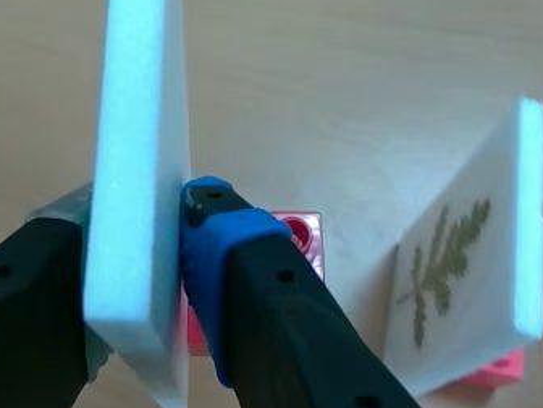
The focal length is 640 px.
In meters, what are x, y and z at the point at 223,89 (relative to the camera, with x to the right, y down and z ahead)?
(-0.020, -0.047, 0.256)

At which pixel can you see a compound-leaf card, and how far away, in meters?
(466, 263), 0.158 meters

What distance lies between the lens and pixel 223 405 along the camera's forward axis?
209 millimetres

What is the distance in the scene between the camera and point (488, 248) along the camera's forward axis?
0.474 feet

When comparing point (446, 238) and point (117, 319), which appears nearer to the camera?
point (117, 319)

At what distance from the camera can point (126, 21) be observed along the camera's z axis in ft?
0.272

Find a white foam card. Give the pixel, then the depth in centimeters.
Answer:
[139,93], 8.0 centimeters

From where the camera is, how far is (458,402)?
0.732 ft

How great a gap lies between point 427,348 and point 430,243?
0.121 ft

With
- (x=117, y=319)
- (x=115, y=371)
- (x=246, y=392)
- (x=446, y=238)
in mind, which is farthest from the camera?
(x=115, y=371)

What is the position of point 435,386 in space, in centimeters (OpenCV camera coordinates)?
(4.3, 4.8, 17.1)

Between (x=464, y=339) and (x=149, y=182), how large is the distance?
0.313ft

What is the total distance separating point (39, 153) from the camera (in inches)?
9.14

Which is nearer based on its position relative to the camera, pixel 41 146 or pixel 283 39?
pixel 41 146

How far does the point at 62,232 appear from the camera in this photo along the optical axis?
0.324 ft

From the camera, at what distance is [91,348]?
10.9cm

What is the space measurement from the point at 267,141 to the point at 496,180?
4.58 inches

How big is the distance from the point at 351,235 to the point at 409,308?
46 mm

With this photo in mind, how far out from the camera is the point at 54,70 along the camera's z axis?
0.247m
